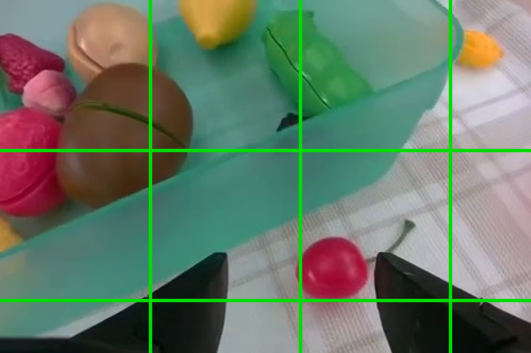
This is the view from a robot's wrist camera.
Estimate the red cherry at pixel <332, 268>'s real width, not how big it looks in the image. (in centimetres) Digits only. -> 2.5
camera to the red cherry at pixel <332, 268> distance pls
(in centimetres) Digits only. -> 13.1
